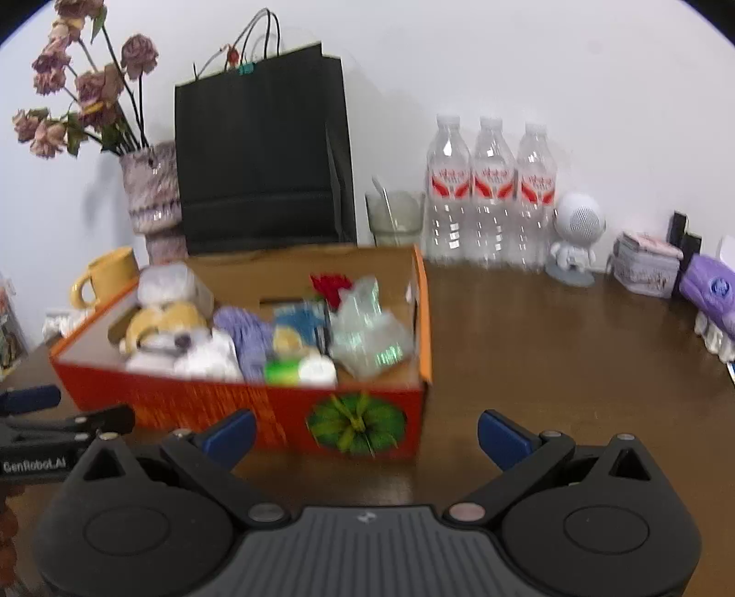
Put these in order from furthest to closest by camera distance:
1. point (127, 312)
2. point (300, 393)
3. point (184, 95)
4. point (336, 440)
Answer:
point (184, 95) > point (127, 312) > point (336, 440) > point (300, 393)

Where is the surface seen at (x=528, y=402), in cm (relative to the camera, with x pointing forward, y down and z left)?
(25.1, 5.8, -12.9)

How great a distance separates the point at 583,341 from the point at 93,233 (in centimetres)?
102.7

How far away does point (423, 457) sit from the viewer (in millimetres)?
216

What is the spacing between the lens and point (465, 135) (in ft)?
1.409

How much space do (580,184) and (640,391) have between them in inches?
13.76

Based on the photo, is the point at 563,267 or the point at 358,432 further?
the point at 563,267

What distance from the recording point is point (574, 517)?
48 mm

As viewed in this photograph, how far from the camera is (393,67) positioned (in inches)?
15.47

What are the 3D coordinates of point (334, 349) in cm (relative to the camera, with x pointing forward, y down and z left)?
(27.2, 1.5, 2.7)

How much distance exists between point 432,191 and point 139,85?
47.4 cm

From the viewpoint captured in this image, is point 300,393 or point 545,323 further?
point 545,323

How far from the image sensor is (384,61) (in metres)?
0.389

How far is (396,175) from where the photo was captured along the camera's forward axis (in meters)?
0.488

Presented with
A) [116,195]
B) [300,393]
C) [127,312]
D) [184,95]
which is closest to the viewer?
[300,393]

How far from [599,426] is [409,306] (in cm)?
23.9

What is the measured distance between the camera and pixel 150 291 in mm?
316

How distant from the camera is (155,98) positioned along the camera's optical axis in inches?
17.81

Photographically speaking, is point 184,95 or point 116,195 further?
point 116,195

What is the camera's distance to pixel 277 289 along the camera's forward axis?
404mm

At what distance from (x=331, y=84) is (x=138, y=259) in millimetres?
590

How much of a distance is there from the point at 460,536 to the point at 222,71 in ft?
1.788

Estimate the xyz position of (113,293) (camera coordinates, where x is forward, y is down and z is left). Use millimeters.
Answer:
(447, -61, 422)
